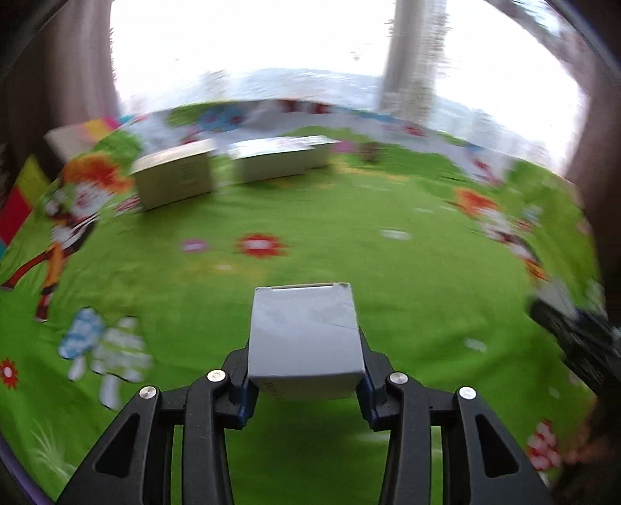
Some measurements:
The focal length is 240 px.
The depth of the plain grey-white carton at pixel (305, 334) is 89 mm.
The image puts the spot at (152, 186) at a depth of 207 mm.
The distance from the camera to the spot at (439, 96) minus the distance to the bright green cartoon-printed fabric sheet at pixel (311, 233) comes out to 166 mm.
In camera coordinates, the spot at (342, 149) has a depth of 363 mm.
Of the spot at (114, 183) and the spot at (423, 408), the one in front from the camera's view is the spot at (423, 408).
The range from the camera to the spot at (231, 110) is 395 mm.
